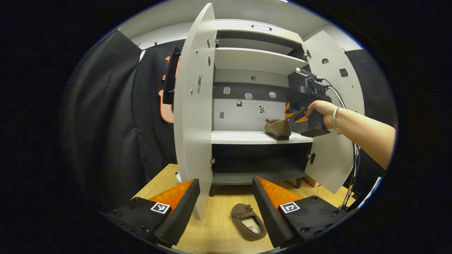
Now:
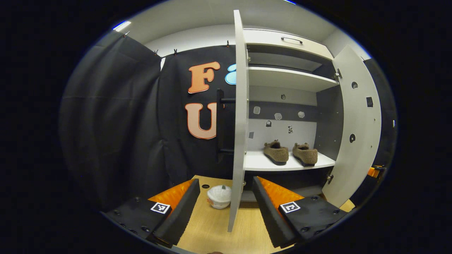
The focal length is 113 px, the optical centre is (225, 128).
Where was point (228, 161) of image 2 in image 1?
hidden
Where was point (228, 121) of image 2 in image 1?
hidden
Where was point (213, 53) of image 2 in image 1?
hidden
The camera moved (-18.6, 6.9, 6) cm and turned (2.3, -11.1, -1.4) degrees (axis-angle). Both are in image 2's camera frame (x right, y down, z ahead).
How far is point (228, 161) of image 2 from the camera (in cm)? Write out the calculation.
In image 1: hidden, so can't triangulate
Depth ≈ 87.2 cm
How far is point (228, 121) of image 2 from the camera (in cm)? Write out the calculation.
In image 1: hidden, so can't triangulate
Depth ≈ 82.3 cm
